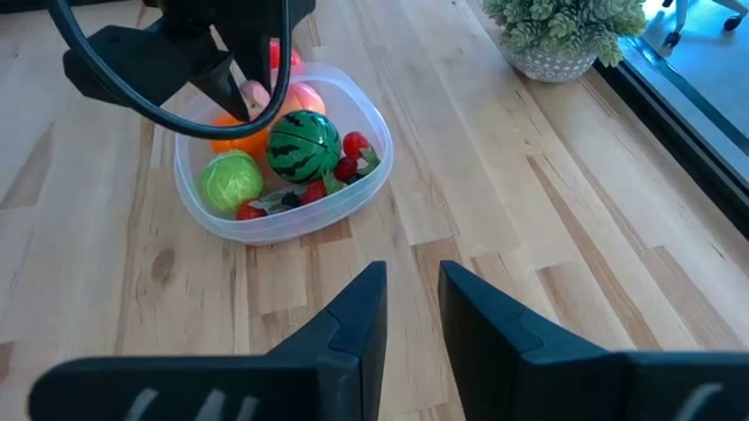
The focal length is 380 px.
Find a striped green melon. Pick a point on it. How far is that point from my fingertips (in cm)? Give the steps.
Where the fingertips would meet: pixel (419, 278), depth ~ 10.9 cm
Striped green melon: pixel (306, 139), depth ~ 29.1 cm
Forward = object depth - fingertip depth = 29.1 - 10.9 = 18.2 cm
Right of the fingertips ~ -6.8 cm
Down from the fingertips ~ -7.5 cm
Straight-line distance = sqrt(forward**2 + right**2 + down**2) = sqrt(18.2**2 + (-6.8)**2 + (-7.5)**2) = 20.8 cm
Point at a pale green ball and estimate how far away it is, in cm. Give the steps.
Pixel: (229, 176)
Opposite edges: (203, 199), (255, 163)
Span in the image = sqrt((255 - 203)**2 + (199 - 163)**2) = 63 px
Real span ~ 4.9 cm
Depth = focal length * real span / span in the image = 380 * 4.9 / 63 = 29.6 cm
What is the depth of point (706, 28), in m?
2.47
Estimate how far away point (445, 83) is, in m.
0.43
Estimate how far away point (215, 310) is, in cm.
28.3
